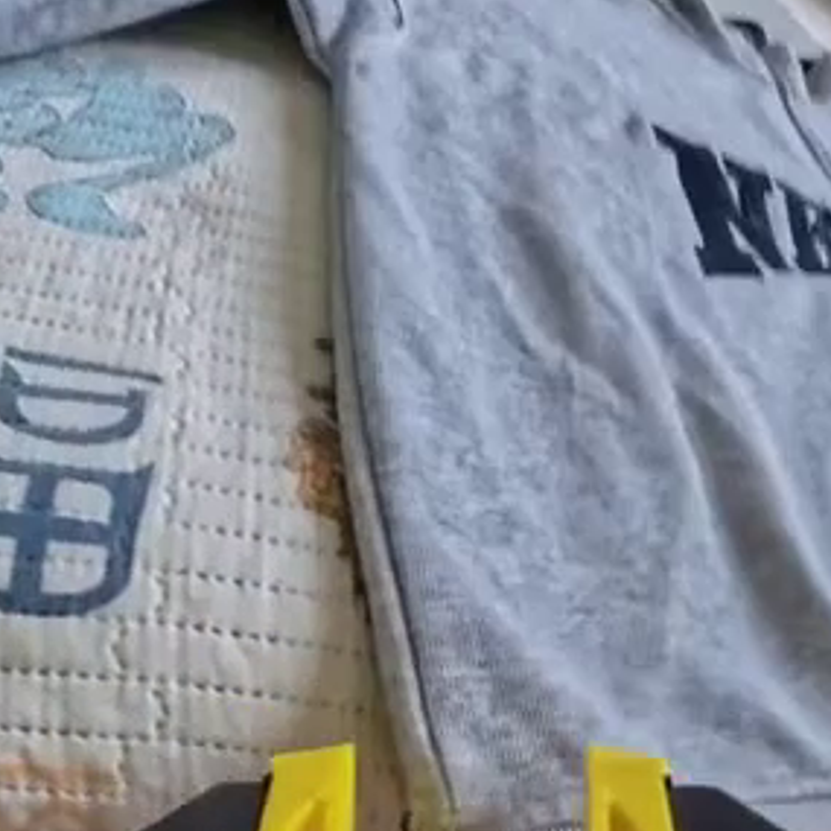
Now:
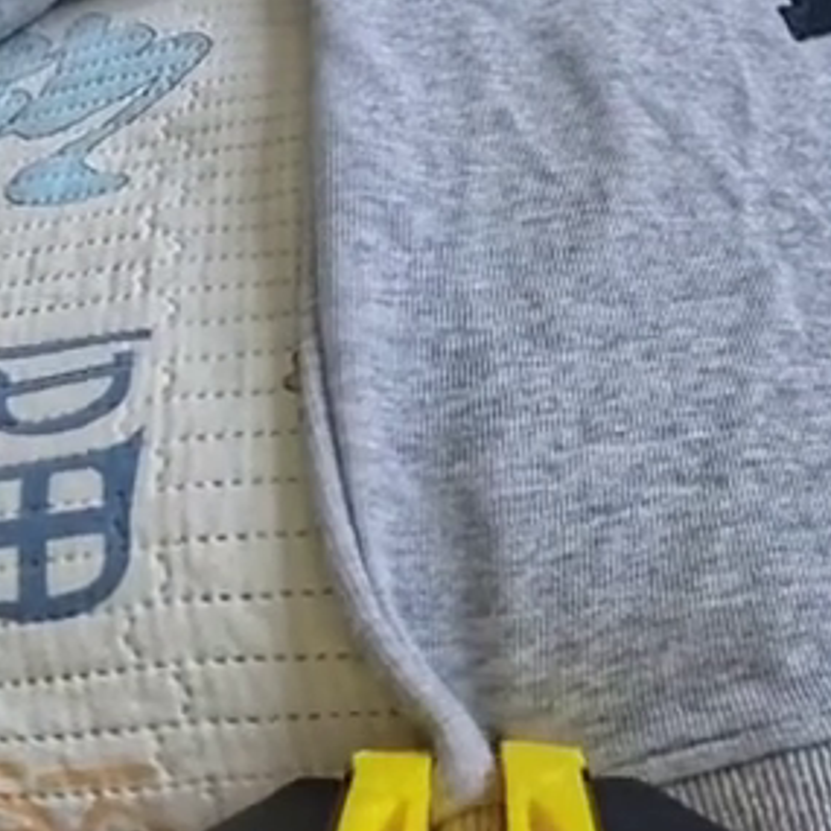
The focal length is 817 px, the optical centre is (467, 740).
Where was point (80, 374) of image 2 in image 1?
[94, 397]
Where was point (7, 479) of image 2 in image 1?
[12, 472]
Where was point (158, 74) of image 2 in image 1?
[182, 143]
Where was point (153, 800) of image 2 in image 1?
[105, 807]
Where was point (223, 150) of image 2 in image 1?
[234, 236]
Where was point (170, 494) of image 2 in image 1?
[176, 529]
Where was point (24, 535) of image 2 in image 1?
[24, 529]
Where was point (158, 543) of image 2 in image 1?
[160, 569]
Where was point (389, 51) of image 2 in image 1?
[407, 199]
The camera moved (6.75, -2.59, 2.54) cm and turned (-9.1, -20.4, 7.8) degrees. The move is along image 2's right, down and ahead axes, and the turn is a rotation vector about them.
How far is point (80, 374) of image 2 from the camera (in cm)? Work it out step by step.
Match in image 1: (94, 397)
Lens distortion: too large to triangulate
Depth by eye ≈ 22.2 cm
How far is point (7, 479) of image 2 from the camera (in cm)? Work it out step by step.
Match in image 1: (12, 472)
Lens distortion: too large to triangulate
Depth by eye ≈ 21.2 cm
